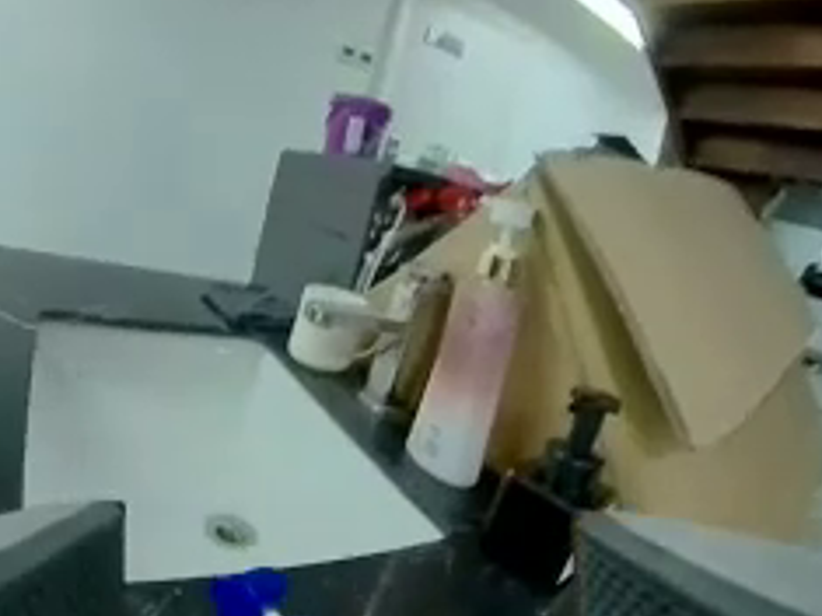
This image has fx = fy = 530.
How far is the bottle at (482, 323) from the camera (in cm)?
46.5
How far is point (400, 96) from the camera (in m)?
2.794
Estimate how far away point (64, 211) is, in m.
2.191
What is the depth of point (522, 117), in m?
3.193
